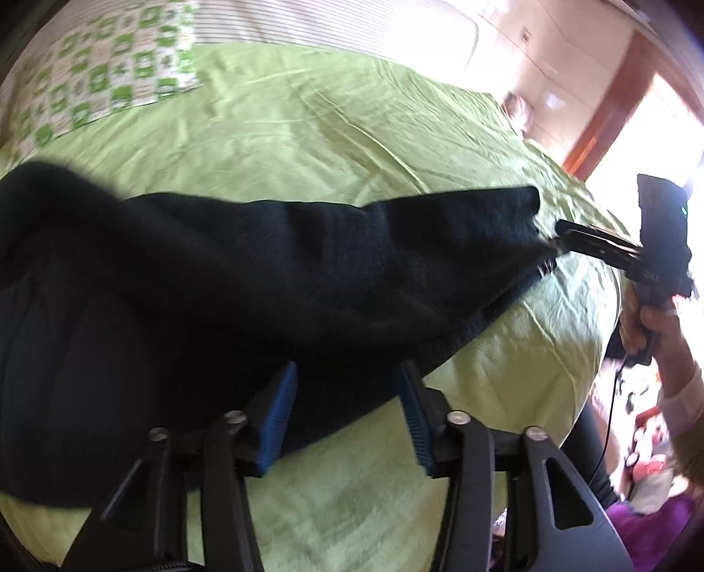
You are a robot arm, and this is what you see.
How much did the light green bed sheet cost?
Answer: The photo doesn't show what the sheet cost, so I can't tell.
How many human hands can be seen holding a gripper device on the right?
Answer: One hand can be seen holding it.
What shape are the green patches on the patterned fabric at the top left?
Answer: They are roughly square, arranged like a checkerboard.
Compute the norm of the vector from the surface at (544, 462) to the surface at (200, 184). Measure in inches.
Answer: 11
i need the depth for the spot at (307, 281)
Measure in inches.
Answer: 6
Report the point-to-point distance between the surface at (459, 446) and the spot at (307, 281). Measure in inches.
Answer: 5
